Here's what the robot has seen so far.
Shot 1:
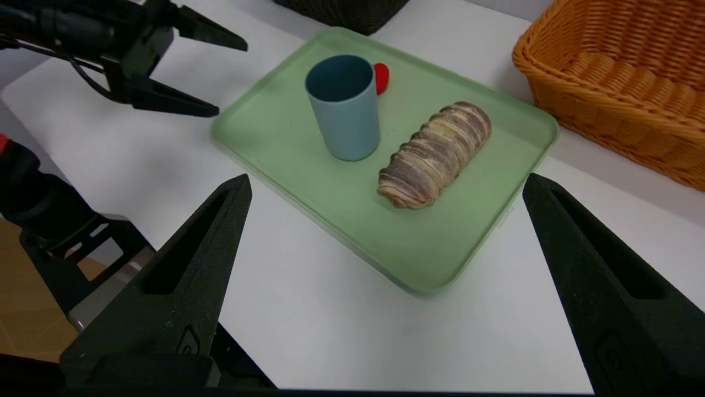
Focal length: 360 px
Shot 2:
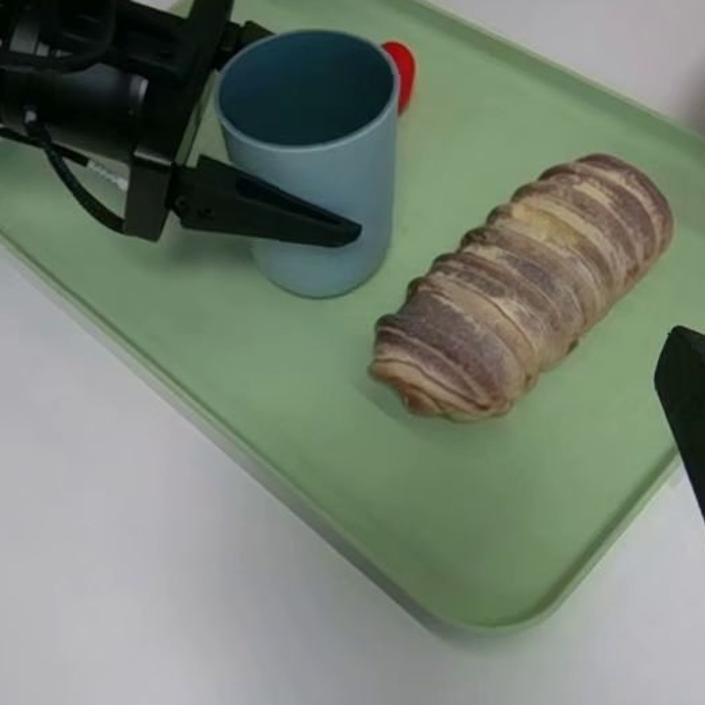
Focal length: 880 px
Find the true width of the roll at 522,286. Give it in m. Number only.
0.068

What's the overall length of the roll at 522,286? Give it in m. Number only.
0.149

